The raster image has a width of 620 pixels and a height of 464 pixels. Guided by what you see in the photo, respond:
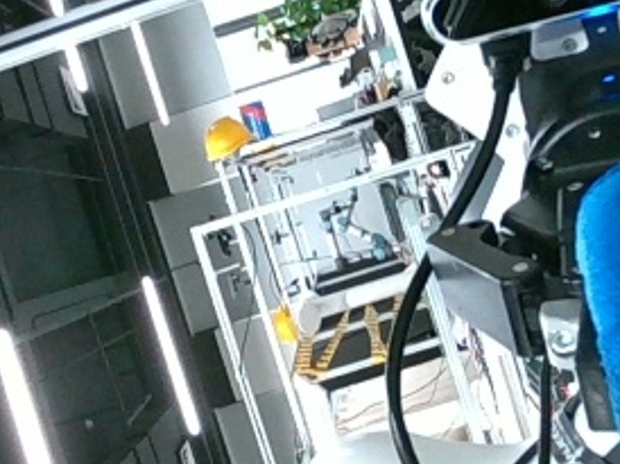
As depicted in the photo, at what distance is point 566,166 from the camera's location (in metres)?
0.291

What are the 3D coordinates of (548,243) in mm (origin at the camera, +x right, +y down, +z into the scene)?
(80, 4, 293)

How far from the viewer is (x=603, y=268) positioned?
8.05 inches

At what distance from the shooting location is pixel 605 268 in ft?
0.671

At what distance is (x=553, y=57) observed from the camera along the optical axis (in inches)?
11.74

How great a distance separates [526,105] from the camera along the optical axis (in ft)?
1.001

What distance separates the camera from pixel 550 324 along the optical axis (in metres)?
0.265

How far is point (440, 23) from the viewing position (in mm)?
301

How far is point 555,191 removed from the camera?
0.960 feet

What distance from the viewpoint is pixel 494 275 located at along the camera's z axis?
28.3cm

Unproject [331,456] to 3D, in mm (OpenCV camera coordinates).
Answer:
(13, 137, 538)
